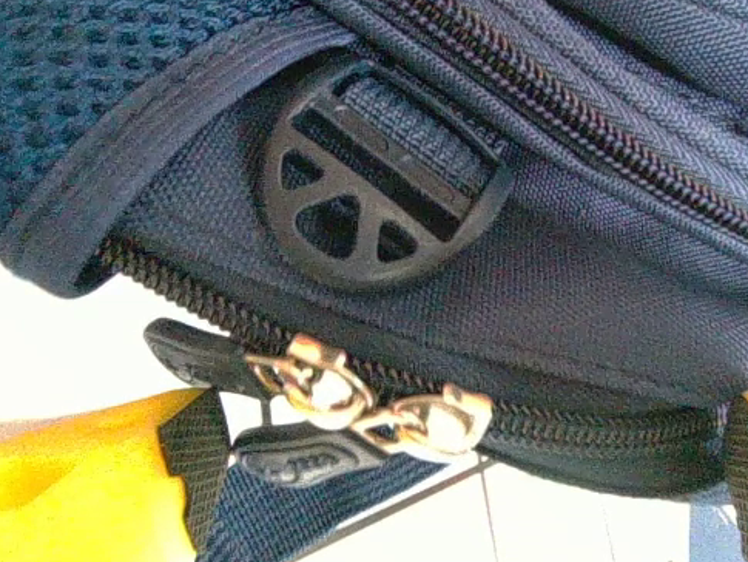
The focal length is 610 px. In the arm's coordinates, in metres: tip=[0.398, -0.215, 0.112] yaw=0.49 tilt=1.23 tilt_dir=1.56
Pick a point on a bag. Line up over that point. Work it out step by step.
Bag: pixel (682, 88)
Where the gripper would land: (475, 422)
Gap right in the picture: about -0.003 m
Gap up in the picture: about 0.043 m
Picture right, in the arm's axes = (cos(yaw), sin(yaw)) = (cos(0.49), sin(0.49)) = (0.882, 0.471)
Picture up, in the arm's axes = (-sin(yaw), cos(yaw)) = (-0.471, 0.882)
Move = gap right * picture right + gap up * picture up = -0.003 * (0.882, 0.471) + 0.043 * (-0.471, 0.882) = (-0.023, 0.037) m
Target = tip + move = (0.398, -0.215) + (-0.023, 0.037) = (0.375, -0.178) m
Distance to move = sqrt((-0.023)^2 + 0.037^2) = 0.044 m
Lined up before moving (within 0.02 m)? 0.044 >= 0.02, so no
